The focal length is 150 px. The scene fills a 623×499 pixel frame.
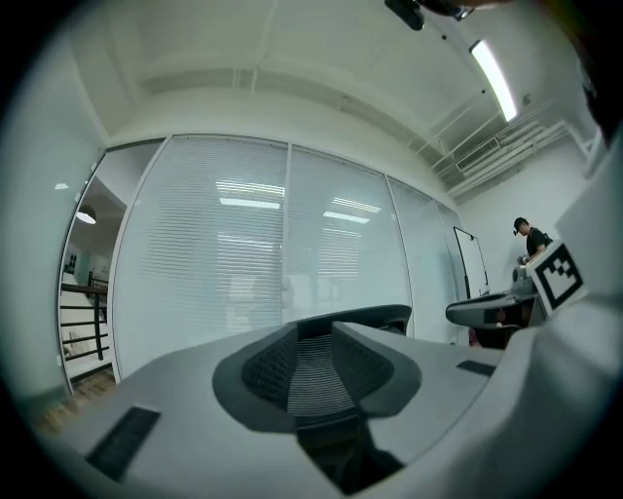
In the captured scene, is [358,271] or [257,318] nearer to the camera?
[257,318]

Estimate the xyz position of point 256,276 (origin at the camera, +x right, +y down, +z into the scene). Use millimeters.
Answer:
(-305, 149, 774)

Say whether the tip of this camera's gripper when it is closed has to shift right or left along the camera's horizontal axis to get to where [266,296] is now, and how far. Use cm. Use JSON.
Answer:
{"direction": "left", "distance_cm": 25.7}

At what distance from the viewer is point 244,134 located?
38.64 inches

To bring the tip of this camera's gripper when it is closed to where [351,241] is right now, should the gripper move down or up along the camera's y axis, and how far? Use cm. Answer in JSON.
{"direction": "up", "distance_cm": 11.3}

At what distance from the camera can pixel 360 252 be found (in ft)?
3.431

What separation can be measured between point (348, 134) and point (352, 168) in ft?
2.071

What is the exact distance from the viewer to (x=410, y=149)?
81.65 inches

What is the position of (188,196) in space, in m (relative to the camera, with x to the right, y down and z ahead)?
(-0.788, -0.339, 0.744)

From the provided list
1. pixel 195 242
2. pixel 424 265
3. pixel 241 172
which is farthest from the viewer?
pixel 424 265

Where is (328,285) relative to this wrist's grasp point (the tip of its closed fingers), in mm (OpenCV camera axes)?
(96, 170, 790)

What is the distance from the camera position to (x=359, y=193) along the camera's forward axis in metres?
1.221

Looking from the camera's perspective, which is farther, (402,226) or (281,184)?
(402,226)

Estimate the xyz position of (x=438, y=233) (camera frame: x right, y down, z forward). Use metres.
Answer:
(1.652, -0.209, 1.564)

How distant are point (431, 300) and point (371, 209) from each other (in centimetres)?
111.2

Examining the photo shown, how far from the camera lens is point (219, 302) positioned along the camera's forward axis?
26.48 inches

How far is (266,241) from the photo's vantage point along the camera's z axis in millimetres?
844

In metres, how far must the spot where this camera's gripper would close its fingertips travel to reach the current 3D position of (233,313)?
0.764

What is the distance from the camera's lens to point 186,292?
0.622 meters

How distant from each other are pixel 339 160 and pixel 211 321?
5.201 feet

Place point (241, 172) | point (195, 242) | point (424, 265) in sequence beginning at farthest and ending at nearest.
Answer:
point (424, 265) → point (241, 172) → point (195, 242)

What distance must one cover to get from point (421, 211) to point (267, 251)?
5.924 feet

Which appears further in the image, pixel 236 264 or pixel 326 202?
pixel 326 202

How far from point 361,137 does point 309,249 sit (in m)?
1.690

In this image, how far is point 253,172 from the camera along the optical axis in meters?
0.942

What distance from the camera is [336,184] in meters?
1.157

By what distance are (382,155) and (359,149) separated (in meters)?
0.383
